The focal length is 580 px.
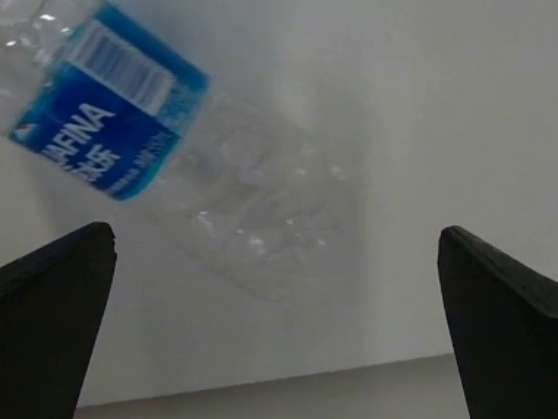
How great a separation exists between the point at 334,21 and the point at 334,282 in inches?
5.82

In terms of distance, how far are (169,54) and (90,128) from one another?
0.038 m

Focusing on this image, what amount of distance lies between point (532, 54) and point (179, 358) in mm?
249

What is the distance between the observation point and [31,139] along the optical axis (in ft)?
0.578

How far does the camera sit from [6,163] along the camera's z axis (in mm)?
249

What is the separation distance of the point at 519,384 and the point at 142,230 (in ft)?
0.697

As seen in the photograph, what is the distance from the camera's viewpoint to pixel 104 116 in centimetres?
17.3

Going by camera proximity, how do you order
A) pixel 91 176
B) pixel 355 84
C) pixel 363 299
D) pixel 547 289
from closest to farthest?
1. pixel 547 289
2. pixel 91 176
3. pixel 355 84
4. pixel 363 299

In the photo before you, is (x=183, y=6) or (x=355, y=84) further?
(x=355, y=84)

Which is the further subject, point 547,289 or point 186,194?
point 186,194

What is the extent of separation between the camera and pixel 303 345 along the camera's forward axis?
1.139ft

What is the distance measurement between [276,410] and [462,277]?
0.841 ft

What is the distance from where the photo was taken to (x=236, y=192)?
270mm

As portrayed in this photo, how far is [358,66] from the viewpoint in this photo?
0.767 feet

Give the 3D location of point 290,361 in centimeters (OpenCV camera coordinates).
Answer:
(0.7, 9.1, 35.7)

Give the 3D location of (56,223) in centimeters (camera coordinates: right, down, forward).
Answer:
(-10.4, 0.6, 27.1)

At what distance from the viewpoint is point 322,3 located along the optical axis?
216mm

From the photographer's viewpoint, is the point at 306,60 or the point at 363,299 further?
the point at 363,299

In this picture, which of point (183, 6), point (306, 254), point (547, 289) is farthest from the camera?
point (306, 254)

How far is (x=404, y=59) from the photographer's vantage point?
234 mm

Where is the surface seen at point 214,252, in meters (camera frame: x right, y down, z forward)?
(-0.032, 0.021, 0.293)

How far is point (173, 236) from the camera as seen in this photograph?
284 mm

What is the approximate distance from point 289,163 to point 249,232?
0.045 meters
